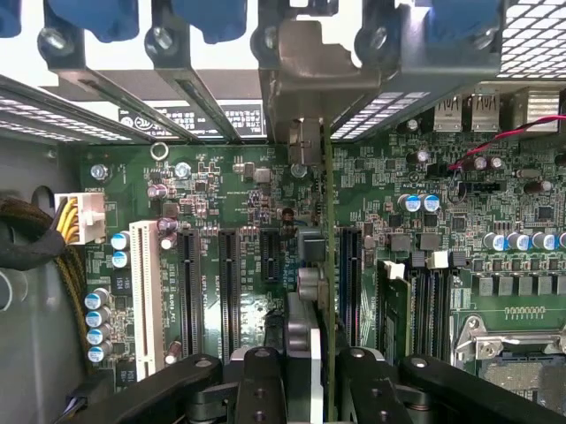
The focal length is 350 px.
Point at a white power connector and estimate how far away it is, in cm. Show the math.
Pixel: (91, 214)
Opposite edges: (79, 192), (81, 243)
Size in the image = sqrt((81 - 79)^2 + (243 - 192)^2) = 51 px
Real size: about 2.3 cm
Depth = focal length * real size / size in the image = 350 * 2.3 / 51 = 15.8 cm
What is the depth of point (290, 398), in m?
0.111
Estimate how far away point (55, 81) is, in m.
0.078
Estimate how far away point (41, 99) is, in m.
0.090
